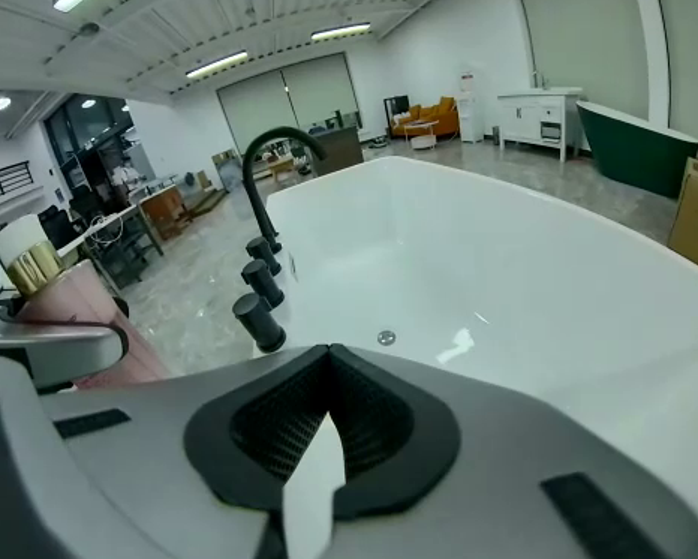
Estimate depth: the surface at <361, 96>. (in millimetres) That's 4633 mm.
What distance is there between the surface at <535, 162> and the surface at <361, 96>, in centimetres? Roughly 463.8 cm.
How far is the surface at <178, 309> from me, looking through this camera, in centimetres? Looks like 147.6 cm.
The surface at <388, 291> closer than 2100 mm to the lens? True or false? True.
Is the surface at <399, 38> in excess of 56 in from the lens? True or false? True.
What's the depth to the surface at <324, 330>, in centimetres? It's 96.4 cm away.
